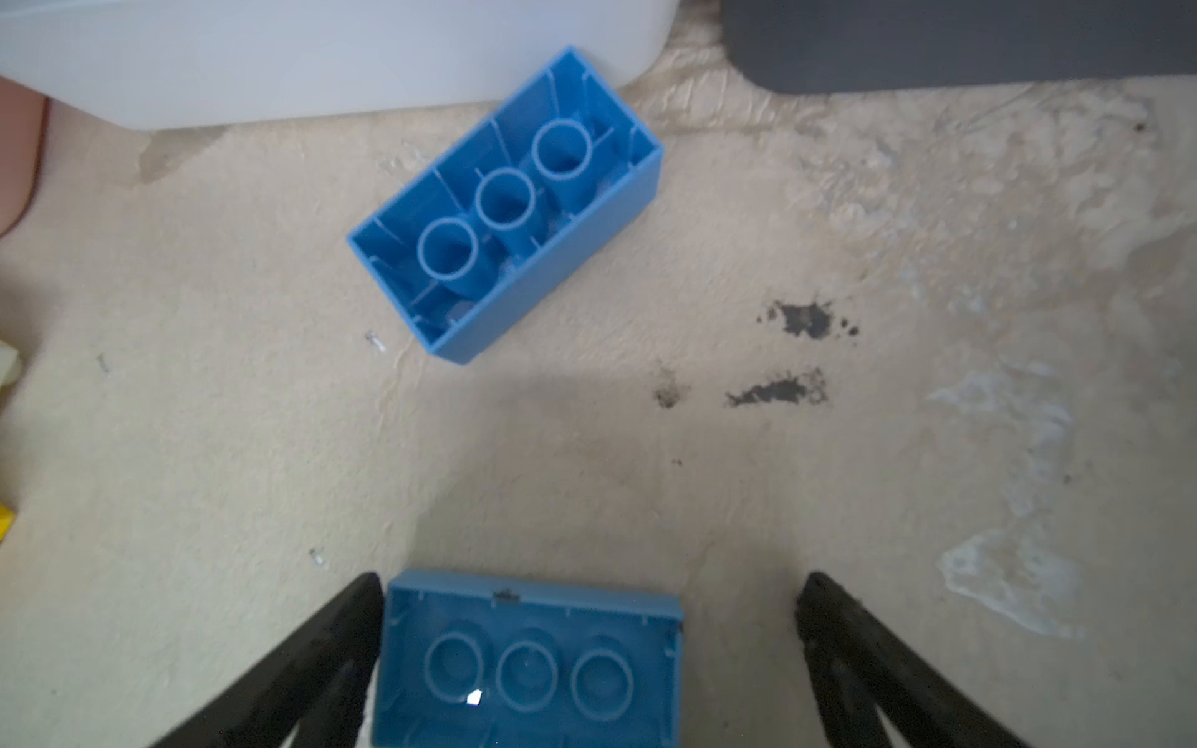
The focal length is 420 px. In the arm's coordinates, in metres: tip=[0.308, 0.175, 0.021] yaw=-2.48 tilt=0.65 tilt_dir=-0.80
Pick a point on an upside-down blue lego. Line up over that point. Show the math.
Upside-down blue lego: at (527, 661)
Going straight down, the gripper lands at: (587, 609)
Gap right in the image ~ -0.014 m
Gap up in the image ~ -0.010 m
Image right, in the arm's axes = (cos(yaw), sin(yaw)) = (cos(-2.48), sin(-2.48)) = (-0.789, -0.614)
Image up, in the arm's axes = (-sin(yaw), cos(yaw)) = (0.614, -0.789)
Move = gap right * image right + gap up * image up = -0.014 * (-0.789, -0.614) + (-0.010) * (0.614, -0.789) = (0.005, 0.016) m
Goal = tip + move = (0.308, 0.175) + (0.005, 0.016) = (0.313, 0.191) m
Length of the move = sqrt(0.005**2 + 0.016**2) = 0.017 m
Lined up already (within 0.02 m)? 0.017 < 0.02, so yes
